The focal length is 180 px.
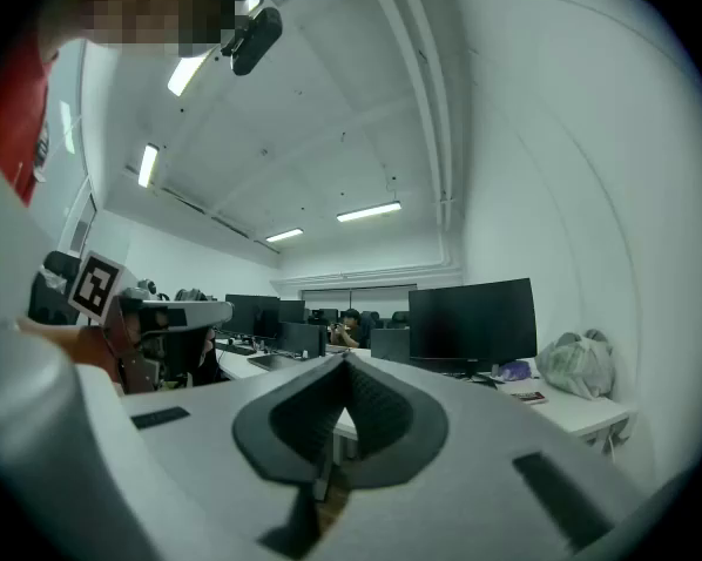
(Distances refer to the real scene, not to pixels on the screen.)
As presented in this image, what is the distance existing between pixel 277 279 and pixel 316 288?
135.3 cm

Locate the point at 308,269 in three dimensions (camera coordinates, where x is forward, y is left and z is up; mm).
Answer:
(5114, 1266, 325)

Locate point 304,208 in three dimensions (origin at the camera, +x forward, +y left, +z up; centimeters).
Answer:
(384.0, 108.0, 168.4)

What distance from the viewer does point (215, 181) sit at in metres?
2.75

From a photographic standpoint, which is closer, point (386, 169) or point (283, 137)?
point (283, 137)

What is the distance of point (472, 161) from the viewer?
1.57 metres

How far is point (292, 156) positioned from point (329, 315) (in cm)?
327.6

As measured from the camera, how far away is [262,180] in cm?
285.3

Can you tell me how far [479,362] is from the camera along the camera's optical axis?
77.2cm

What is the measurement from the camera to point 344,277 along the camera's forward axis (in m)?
4.44

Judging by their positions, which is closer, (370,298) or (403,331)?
(403,331)

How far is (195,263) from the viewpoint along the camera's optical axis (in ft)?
11.52

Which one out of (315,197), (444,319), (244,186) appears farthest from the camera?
(315,197)

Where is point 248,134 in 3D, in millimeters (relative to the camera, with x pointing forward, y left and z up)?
(1880, 1510, 2144)

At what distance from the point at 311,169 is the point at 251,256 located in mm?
3531

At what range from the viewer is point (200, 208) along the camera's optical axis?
130.93 inches

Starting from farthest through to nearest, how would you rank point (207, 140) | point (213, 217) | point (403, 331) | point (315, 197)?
point (213, 217)
point (315, 197)
point (207, 140)
point (403, 331)

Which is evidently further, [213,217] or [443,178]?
[213,217]

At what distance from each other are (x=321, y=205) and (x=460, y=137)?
296.7 centimetres

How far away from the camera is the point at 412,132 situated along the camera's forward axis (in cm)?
188.6

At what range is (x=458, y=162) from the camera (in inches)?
78.62

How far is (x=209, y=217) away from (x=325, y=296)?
13.190 ft

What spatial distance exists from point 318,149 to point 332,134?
0.45m
